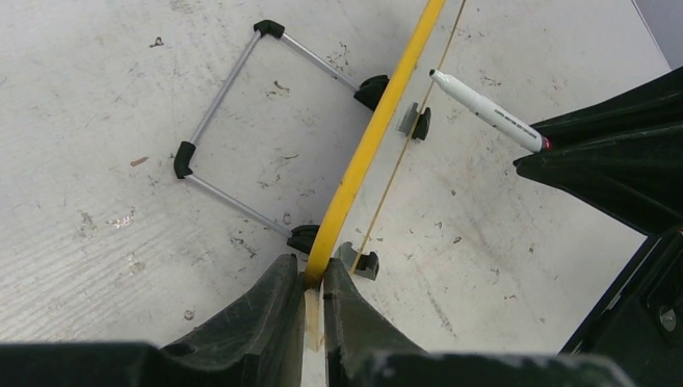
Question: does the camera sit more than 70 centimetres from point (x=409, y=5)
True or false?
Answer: false

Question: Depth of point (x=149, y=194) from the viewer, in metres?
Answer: 0.302 metres

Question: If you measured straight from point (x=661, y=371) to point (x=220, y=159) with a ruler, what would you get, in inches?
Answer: 21.1 inches

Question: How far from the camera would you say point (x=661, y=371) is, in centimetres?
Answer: 50.6 centimetres

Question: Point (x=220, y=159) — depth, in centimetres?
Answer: 33.1 centimetres

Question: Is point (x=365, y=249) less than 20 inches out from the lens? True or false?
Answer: true

